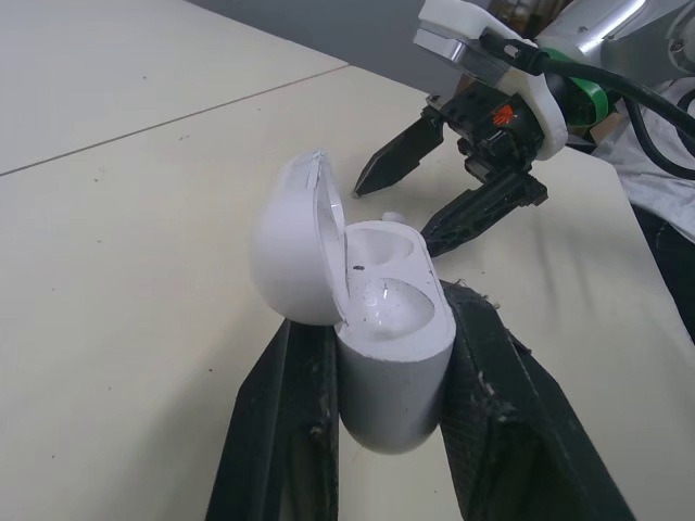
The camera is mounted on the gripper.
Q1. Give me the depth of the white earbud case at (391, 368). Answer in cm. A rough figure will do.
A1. 6 cm

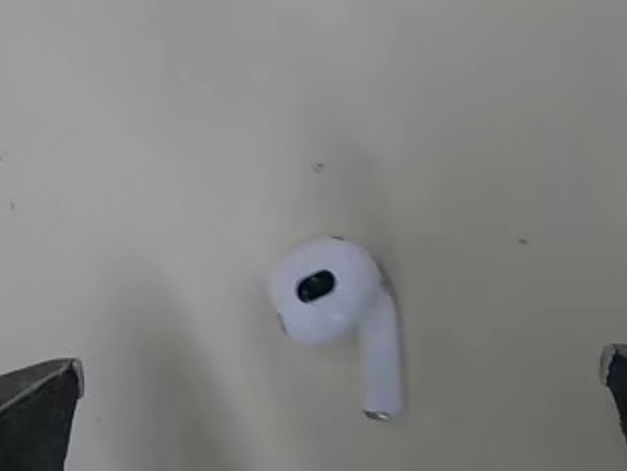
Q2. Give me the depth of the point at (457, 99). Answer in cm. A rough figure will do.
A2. 13 cm

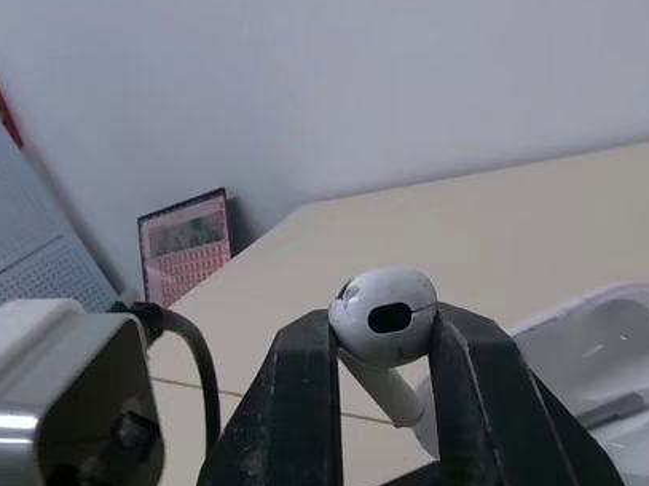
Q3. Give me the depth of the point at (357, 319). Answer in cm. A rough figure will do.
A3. 10 cm

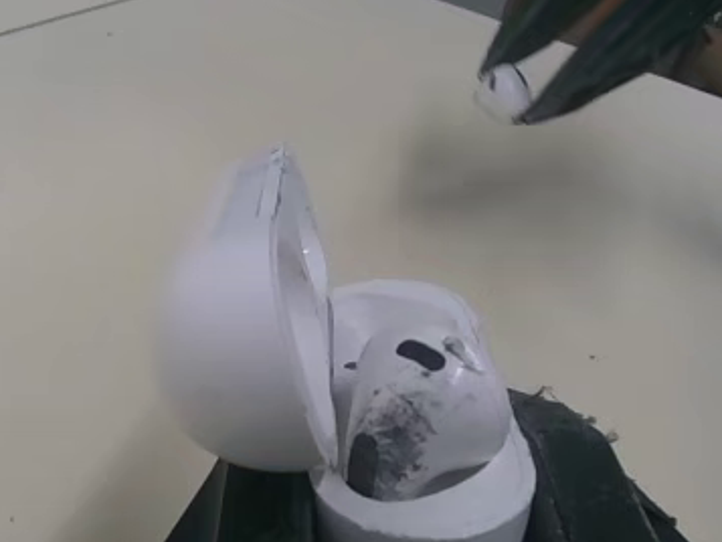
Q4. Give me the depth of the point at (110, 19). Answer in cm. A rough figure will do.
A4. 37 cm

